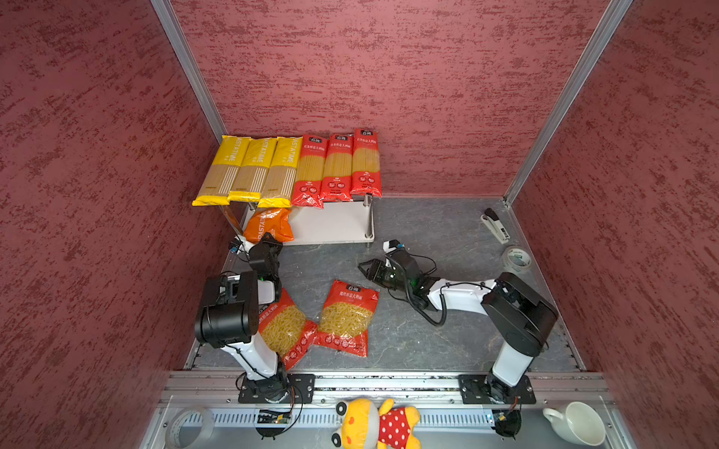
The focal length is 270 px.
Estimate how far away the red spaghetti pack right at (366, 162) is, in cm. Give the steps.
True size: about 8.4 cm
Endpoints: (352, 162), (379, 162)
Size in pixels = 379 - 352 = 27 px
Distance from the camera = focal length * true size / size in pixels = 270 * 8.4 / 27 = 84.0 cm
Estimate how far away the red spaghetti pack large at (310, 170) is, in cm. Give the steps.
True size: about 8.6 cm
Endpoints: (296, 169), (325, 171)
Size in pixels = sqrt((325 - 296)^2 + (171 - 169)^2) = 29 px
Distance from the camera = focal length * true size / size in pixels = 270 * 8.6 / 29 = 80.1 cm
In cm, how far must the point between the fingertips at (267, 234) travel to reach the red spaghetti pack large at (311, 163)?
31.9
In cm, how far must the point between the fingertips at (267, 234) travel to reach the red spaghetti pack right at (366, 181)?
42.5
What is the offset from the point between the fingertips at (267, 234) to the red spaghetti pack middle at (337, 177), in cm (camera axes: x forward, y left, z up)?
-18.8, -26.7, 16.9
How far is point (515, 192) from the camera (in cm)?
122.8
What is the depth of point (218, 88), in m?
0.89
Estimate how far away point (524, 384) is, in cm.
76.3
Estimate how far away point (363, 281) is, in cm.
96.7
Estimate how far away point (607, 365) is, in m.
0.76
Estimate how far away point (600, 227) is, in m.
0.79
